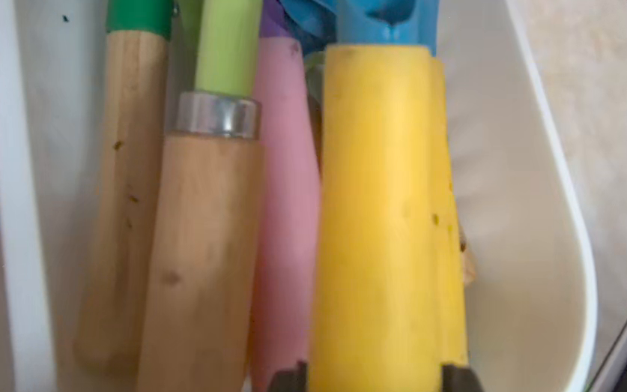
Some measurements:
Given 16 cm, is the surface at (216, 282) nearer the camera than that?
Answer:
yep
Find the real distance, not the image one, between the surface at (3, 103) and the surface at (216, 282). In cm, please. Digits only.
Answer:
5.5
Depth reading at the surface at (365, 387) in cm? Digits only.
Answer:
7.6
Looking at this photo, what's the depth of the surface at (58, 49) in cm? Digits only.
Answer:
16.8
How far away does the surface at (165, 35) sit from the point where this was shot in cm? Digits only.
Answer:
15.6
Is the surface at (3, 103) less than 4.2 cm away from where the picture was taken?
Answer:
nope
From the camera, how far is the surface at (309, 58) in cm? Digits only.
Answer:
14.9
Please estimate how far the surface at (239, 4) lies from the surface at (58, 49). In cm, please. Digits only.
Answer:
8.1
